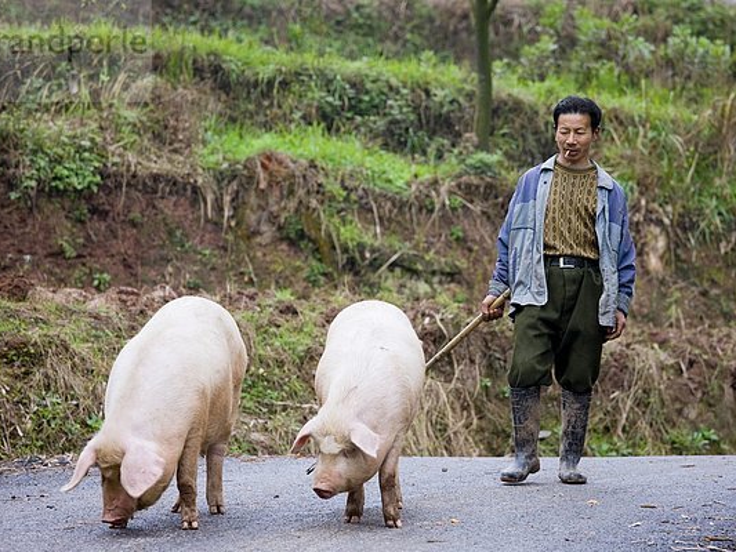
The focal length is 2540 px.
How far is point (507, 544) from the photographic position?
38.1ft

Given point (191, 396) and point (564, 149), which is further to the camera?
point (564, 149)

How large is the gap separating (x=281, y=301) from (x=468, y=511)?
38.0 feet

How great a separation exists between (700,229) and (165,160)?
724 cm

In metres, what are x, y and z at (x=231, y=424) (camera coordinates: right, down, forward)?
(-0.73, 0.79, 13.59)

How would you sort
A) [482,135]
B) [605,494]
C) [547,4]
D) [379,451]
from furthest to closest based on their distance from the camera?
[547,4]
[482,135]
[605,494]
[379,451]

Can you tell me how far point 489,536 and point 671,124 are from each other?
2175 centimetres

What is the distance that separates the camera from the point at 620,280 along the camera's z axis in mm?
15334

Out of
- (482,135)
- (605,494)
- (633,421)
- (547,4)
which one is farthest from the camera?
(547,4)

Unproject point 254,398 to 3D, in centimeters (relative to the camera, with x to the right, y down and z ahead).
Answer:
(-100, 108, 2257)

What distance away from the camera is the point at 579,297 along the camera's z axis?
49.8 ft

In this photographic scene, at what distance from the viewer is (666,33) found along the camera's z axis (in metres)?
39.6

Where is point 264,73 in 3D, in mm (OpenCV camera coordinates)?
(-1278, -2496, 31386)

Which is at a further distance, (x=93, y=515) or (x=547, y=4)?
(x=547, y=4)

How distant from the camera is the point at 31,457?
1862 centimetres

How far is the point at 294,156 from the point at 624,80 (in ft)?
31.3

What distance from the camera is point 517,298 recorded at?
15.3 metres

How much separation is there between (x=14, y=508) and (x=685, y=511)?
3805 mm

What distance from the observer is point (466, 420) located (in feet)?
78.4

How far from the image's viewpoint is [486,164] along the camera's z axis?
29.9m

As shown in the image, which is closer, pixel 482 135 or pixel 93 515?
pixel 93 515

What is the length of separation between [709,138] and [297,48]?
5803 millimetres

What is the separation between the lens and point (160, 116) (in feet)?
94.2
